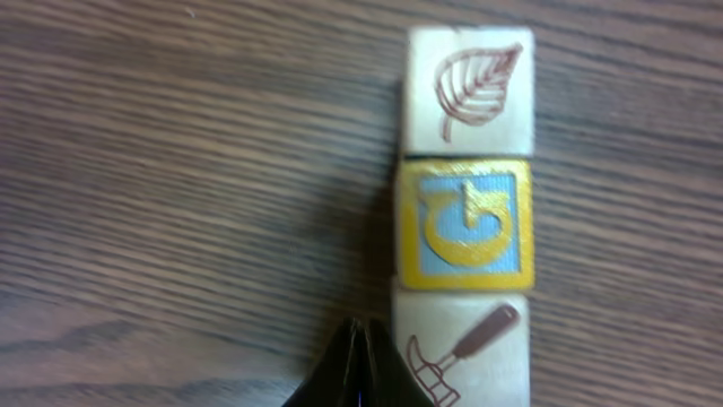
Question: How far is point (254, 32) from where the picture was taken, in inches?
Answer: 4.7 in.

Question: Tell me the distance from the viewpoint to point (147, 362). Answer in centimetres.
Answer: 11.8 cm.

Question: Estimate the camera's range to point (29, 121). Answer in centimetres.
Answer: 12.3 cm.

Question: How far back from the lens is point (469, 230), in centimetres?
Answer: 8.4 cm.

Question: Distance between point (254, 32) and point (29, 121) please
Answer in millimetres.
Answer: 83 mm.

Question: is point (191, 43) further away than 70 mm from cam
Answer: Yes.

